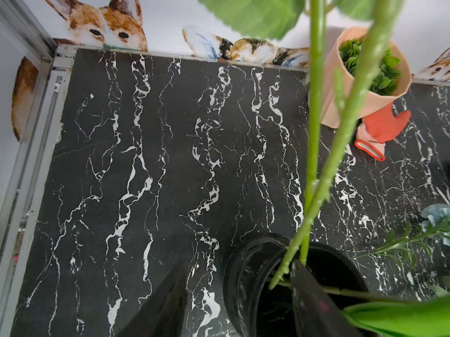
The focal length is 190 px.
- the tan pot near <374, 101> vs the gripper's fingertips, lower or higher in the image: higher
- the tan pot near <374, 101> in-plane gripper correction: 0.204 metres to the right; 0.039 metres up
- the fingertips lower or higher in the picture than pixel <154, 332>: higher
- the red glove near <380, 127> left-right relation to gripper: right
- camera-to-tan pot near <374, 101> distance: 0.286 metres
